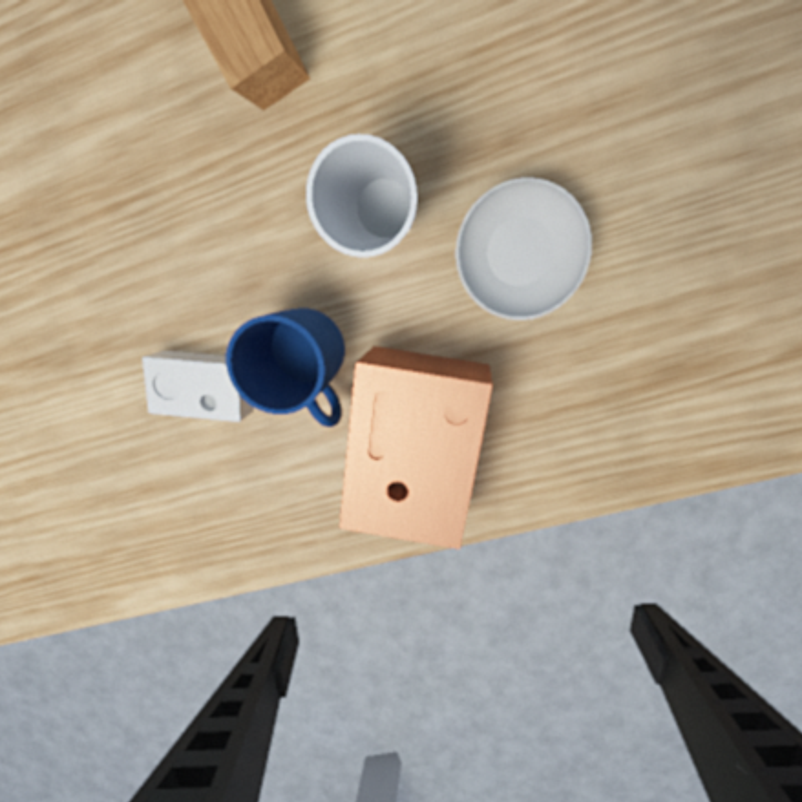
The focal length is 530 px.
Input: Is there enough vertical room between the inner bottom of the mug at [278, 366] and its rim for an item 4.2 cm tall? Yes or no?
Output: yes
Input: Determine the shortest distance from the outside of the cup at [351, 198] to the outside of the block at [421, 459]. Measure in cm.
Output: 7.7
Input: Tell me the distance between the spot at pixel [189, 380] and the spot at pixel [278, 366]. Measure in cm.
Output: 7.6
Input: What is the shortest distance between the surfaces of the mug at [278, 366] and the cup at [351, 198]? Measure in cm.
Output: 6.3
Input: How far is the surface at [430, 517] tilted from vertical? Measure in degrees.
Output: 90
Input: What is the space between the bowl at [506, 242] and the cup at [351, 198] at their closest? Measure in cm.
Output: 3.5
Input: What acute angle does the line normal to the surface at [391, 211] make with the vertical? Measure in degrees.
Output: 0
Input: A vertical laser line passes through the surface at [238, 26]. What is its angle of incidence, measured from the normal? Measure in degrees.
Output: 0
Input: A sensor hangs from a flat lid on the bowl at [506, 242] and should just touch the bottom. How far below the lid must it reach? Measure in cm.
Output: 2.5
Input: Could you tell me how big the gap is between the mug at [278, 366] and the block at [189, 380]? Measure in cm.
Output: 1.6
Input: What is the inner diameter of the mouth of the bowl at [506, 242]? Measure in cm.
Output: 9.7
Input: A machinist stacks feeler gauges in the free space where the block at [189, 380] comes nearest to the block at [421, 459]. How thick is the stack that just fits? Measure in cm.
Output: 10.4
